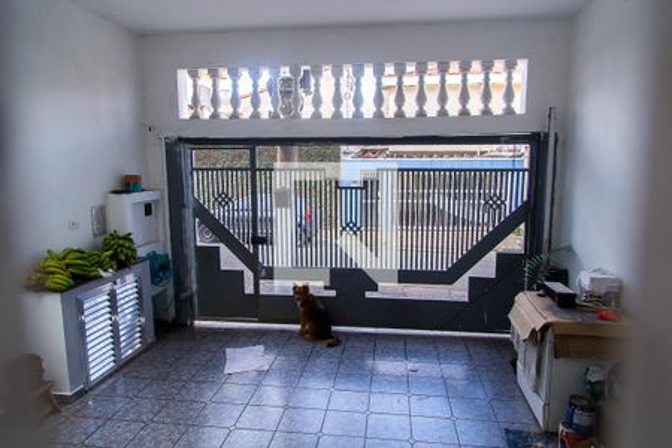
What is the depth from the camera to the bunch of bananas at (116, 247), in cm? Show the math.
Edge pixels: (116, 231), (116, 268)
Actual size across the view: about 29.6 cm
Size in pixels = 268 - 231 = 37 px
Focal length: about 430 px
Depth = focal length * actual size / size in pixels = 430 * 29.6 / 37 = 344.0 cm
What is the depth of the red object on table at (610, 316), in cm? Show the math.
Edge pixels: (597, 314), (620, 316)
Actual size across the view: about 13.5 cm
Size in pixels = sqrt((620 - 597)^2 + (316 - 314)^2) = 23 px
Depth = focal length * actual size / size in pixels = 430 * 13.5 / 23 = 252.4 cm
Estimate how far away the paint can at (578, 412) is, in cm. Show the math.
Edge pixels: (580, 395), (580, 434)
Actual size across the view: about 20.7 cm
Size in pixels = 434 - 395 = 39 px
Depth = focal length * actual size / size in pixels = 430 * 20.7 / 39 = 228.2 cm
